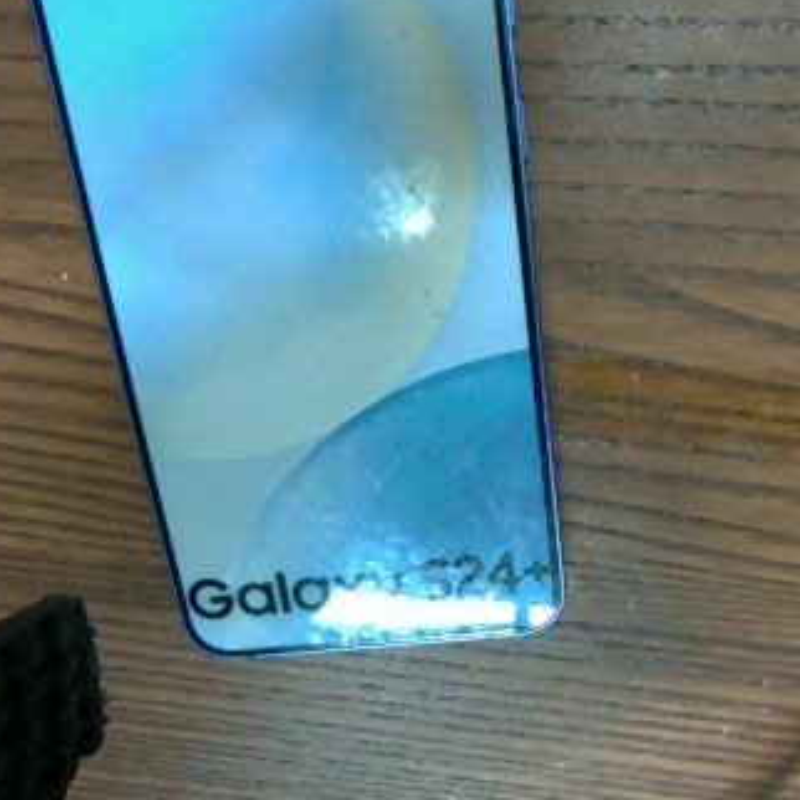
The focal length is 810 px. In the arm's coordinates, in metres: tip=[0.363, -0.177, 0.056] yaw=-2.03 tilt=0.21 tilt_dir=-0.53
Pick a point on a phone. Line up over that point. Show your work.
Phone: at (281, 70)
Where the gripper would land: (477, 467)
Gap right in the image ~ -0.032 m
Gap up in the image ~ 0.068 m
Image right, in the arm's axes = (cos(yaw), sin(yaw)) = (cos(-2.03), sin(-2.03)) = (-0.443, -0.896)
Image up, in the arm's axes = (-sin(yaw), cos(yaw)) = (0.896, -0.443)
Move = gap right * image right + gap up * image up = -0.032 * (-0.443, -0.896) + 0.068 * (0.896, -0.443) = (0.075, -0.001) m
Target = tip + move = (0.363, -0.177) + (0.075, -0.001) = (0.438, -0.178) m
Distance to move = sqrt(0.075**2 + (-0.001)**2) = 0.075 m
Lined up already (within 0.02 m)? 0.075 >= 0.02, so no
